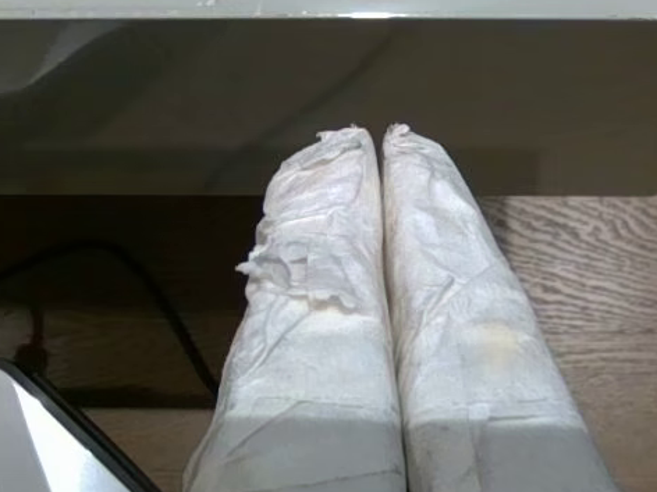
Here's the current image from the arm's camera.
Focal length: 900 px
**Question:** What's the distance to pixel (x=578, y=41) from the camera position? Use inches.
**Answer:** About 11.3 in.

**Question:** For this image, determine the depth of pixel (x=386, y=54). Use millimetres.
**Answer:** Its depth is about 298 mm.

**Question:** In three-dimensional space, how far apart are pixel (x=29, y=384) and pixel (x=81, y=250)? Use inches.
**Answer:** My estimate is 10.9 in.

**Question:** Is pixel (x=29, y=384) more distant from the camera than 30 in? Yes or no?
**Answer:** No

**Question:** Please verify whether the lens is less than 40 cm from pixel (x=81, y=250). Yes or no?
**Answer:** No

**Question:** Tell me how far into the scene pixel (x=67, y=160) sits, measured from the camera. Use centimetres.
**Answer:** It's roughly 41.8 cm from the lens.

